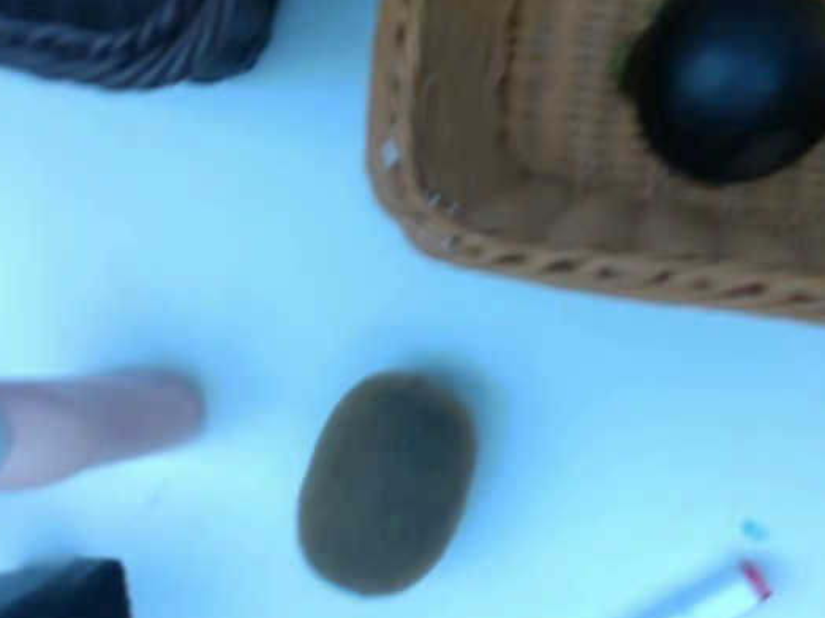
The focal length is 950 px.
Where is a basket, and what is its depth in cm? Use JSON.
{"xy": [514, 165], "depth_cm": 32.8}
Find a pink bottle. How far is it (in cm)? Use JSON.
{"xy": [29, 433], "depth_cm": 24.3}
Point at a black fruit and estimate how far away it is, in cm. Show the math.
Position in the image: (735, 78)
Edge pixels: (665, 2), (810, 147)
Apparent size = √((810 − 665)² + (147 − 2)²) = 205 px
True size ≈ 5.9 cm
Depth = focal length × true size ÷ apparent size = 950 × 5.9 ÷ 205 = 27.3 cm
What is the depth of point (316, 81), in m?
0.342
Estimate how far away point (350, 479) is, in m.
0.299
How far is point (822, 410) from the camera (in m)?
0.343
